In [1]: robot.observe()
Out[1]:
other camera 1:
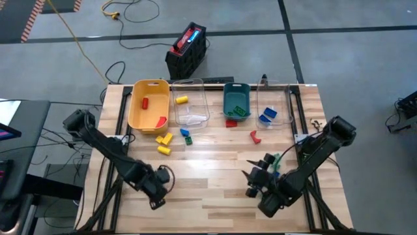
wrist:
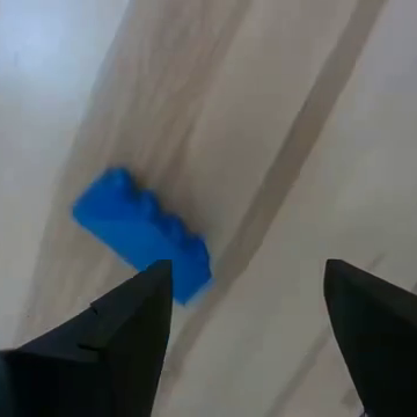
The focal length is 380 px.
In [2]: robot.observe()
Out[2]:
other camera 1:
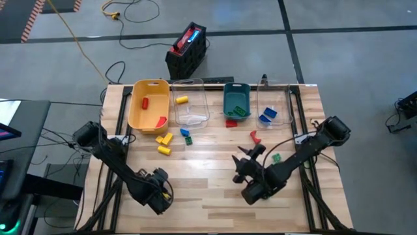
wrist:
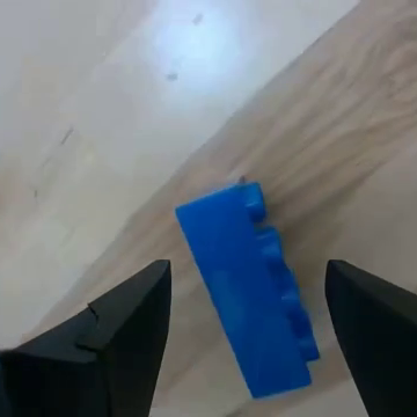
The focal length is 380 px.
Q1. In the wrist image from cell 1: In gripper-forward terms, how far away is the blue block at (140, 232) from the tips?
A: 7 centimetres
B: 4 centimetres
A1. B

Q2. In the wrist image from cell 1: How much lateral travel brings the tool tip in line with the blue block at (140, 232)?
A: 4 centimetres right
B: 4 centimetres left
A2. B

